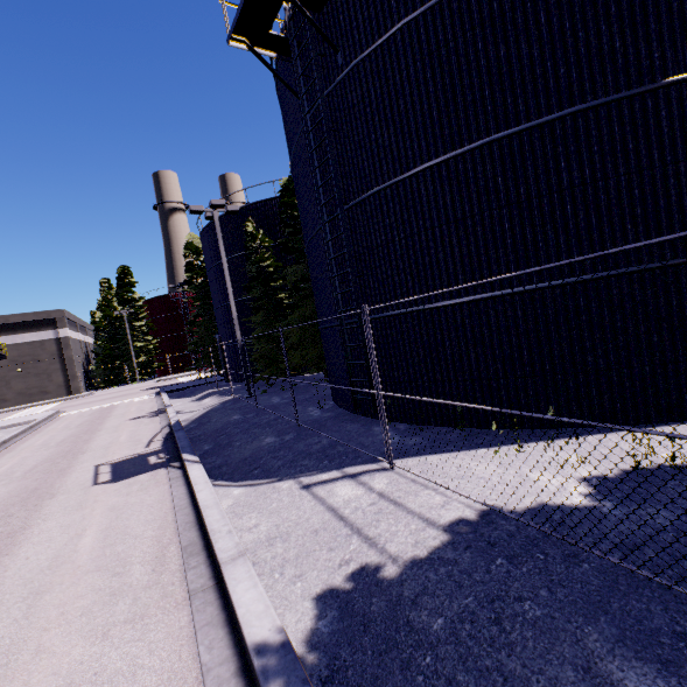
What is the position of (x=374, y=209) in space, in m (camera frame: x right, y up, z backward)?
(0.81, 3.41, -9.50)

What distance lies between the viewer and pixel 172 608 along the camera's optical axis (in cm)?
448

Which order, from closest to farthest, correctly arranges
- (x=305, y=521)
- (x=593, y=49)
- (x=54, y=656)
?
1. (x=54, y=656)
2. (x=305, y=521)
3. (x=593, y=49)

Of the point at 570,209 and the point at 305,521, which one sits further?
the point at 570,209

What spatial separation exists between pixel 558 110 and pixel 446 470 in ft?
23.1

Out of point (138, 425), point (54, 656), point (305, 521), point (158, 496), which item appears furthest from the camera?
point (138, 425)

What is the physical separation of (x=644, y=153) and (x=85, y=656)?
10883 mm

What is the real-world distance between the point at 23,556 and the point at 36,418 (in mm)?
26617

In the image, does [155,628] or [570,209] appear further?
[570,209]

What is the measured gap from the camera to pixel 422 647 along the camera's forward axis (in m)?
3.42

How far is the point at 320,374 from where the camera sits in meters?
24.3

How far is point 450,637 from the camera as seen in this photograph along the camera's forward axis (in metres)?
3.40

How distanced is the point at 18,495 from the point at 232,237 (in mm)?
20348

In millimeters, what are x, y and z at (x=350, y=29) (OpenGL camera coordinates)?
(182, 7659, -9179)

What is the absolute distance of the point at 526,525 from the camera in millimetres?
4471

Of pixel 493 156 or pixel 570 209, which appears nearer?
pixel 570 209

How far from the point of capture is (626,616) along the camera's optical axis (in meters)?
3.10

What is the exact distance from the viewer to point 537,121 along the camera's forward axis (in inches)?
280

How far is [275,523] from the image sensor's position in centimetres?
645

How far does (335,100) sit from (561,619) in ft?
37.4

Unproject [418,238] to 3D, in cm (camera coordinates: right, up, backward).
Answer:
(177, 247, -876)

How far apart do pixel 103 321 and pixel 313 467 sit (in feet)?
187

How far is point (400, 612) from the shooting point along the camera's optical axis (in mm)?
3862
